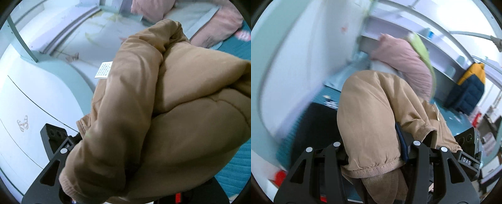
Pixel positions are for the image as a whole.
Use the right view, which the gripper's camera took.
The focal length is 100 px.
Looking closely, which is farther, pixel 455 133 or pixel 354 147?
pixel 455 133

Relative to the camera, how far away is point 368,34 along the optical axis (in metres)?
0.889

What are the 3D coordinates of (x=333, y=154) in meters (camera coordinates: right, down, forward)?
(-0.035, 0.043, 0.065)

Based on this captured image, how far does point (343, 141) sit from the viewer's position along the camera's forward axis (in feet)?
0.280

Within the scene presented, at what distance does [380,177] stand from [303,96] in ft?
1.651

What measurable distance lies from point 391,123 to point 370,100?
0.035m

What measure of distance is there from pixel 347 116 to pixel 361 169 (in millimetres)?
55

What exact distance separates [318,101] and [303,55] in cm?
25.3

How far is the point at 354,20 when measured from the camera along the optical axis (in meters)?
0.561

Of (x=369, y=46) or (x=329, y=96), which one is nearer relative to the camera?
(x=329, y=96)

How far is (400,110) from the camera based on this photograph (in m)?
0.114

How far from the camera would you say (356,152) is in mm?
74

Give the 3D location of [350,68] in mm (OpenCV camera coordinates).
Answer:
(-205, -252, 708)

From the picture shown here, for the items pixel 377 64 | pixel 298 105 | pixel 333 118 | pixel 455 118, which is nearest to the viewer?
pixel 333 118

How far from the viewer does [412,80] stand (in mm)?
584

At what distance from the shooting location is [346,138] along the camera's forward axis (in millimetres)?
84

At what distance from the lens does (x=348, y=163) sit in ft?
0.220
